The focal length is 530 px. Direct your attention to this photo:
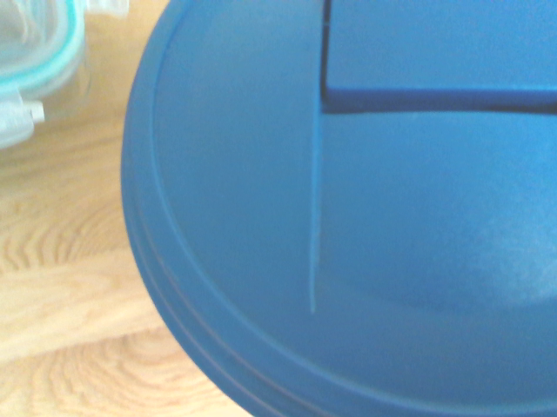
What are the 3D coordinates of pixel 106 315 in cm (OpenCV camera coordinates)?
(-10.1, 6.3, 31.3)

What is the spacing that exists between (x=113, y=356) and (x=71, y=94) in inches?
6.89

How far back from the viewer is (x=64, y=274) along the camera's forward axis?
32.1 cm

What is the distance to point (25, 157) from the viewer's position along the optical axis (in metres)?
0.35

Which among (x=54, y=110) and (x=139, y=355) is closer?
(x=139, y=355)

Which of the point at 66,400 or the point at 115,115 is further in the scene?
the point at 115,115

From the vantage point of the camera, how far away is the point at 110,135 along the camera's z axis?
13.83 inches

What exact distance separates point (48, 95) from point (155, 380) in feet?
0.59

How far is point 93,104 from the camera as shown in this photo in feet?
1.18

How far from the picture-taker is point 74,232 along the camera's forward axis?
12.98 inches

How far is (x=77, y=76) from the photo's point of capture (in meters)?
0.36

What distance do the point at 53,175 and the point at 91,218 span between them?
0.131 feet

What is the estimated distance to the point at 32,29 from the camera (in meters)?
0.30

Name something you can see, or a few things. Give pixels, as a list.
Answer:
- blue lid (366, 217)

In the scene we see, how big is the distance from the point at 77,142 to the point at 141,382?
0.16 meters

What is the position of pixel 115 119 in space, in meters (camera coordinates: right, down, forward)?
(-0.109, -0.061, 0.355)

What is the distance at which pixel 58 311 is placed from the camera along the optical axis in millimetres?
314
